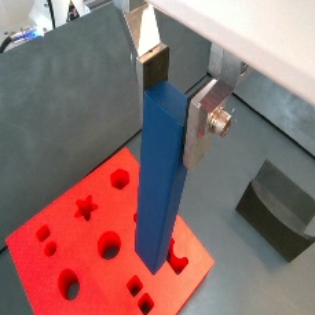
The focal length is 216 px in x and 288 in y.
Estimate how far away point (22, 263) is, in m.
0.314
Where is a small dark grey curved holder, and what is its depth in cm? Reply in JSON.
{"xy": [278, 206], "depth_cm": 44.3}
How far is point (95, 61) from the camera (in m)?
0.437
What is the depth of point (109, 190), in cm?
37.8
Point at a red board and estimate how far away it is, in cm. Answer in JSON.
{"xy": [55, 248], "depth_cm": 34.4}
